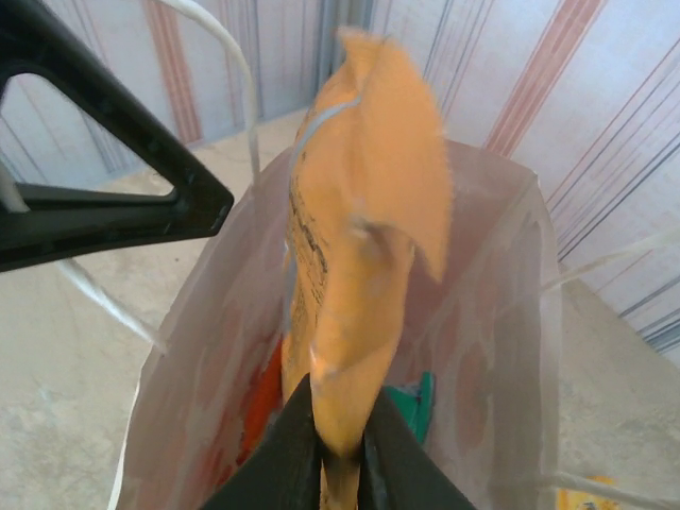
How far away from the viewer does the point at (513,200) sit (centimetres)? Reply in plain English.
The distance from the camera to the point at (513,200) is 20.5 centimetres.
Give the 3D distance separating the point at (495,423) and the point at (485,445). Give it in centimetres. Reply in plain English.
The direct distance between the point at (495,423) and the point at (485,445) works out to 1.5 centimetres.
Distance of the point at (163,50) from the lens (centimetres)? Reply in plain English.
The camera sees the point at (163,50) at a depth of 49.8 centimetres.
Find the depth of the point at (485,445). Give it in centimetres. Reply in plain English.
The distance between the lens and the point at (485,445) is 20.9 centimetres.
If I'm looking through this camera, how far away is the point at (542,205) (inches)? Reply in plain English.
In camera coordinates, the point at (542,205) has a depth of 7.5 inches.
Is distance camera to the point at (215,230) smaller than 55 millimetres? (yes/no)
no
